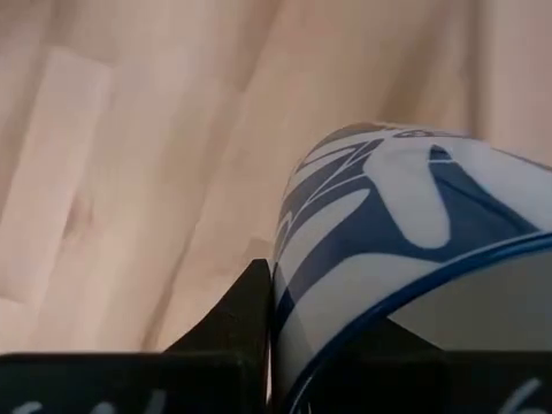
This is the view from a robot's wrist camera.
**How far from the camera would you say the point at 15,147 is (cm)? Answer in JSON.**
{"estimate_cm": 24.4}

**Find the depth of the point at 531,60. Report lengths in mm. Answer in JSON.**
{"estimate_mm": 171}

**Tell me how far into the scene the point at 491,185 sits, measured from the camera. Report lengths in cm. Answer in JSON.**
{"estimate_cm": 7.6}

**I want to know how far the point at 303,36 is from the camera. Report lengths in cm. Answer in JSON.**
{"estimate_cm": 28.4}

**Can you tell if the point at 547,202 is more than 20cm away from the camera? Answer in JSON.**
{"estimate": false}

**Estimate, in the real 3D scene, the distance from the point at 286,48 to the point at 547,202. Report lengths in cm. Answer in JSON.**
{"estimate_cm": 24.9}

